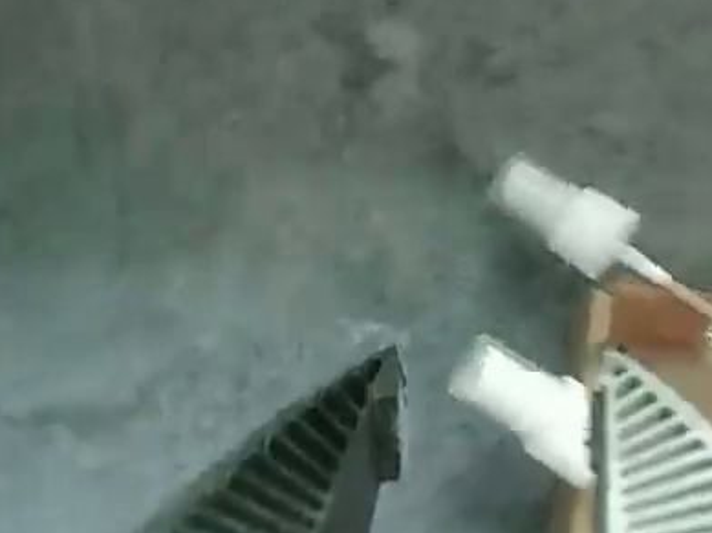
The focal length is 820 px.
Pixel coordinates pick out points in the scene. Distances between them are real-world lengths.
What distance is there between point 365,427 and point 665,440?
0.135 feet

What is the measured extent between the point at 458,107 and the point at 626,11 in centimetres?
7.6

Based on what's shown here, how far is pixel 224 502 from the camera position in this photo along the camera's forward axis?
9.8 centimetres

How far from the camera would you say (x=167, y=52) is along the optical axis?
307 mm

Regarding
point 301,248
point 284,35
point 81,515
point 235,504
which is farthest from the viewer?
point 284,35

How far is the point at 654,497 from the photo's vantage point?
93 mm

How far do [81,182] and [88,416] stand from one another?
0.081m

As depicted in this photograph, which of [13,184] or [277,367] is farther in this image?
[13,184]

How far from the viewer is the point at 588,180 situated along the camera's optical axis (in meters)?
0.283

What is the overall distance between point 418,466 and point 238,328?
0.073 metres

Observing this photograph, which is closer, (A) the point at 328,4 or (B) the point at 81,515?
(B) the point at 81,515

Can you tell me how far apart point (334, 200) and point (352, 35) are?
0.217ft

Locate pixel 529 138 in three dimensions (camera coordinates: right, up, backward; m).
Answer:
(0.062, 0.045, -0.289)

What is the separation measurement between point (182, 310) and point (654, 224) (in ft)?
0.529

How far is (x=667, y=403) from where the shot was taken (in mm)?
109

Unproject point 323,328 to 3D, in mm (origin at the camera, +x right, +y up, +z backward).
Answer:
(-11, -20, -271)

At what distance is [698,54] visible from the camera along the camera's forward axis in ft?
0.970

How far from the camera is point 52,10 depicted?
1.036 feet

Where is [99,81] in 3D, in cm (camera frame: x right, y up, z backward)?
(-9.2, 6.6, -30.5)

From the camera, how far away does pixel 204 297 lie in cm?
27.7

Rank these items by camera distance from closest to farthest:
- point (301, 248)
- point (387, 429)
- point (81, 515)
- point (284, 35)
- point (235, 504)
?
1. point (235, 504)
2. point (387, 429)
3. point (81, 515)
4. point (301, 248)
5. point (284, 35)

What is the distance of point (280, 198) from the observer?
0.287m

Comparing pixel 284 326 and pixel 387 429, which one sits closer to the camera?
pixel 387 429
